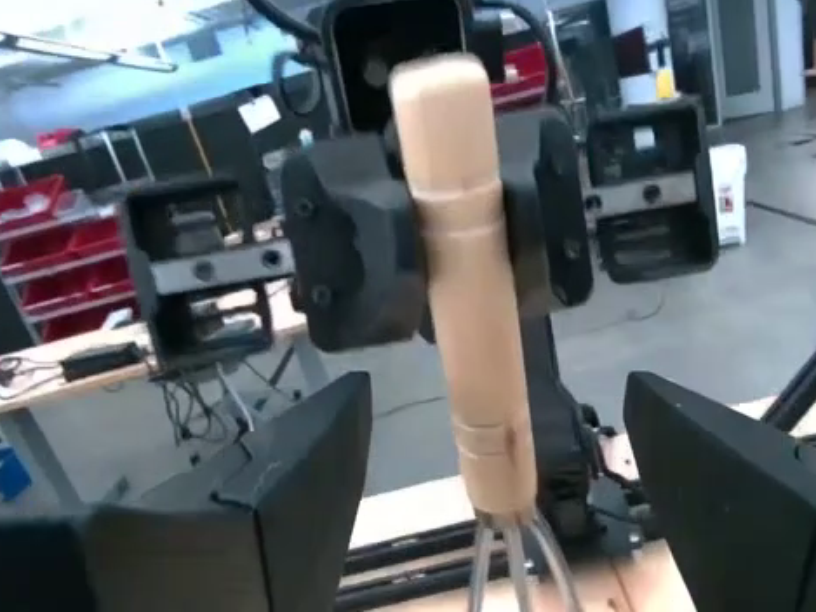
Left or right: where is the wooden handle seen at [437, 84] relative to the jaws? Left
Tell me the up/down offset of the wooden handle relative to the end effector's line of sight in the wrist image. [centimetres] 5.8 cm up
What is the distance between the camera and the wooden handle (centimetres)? About 9.0 cm
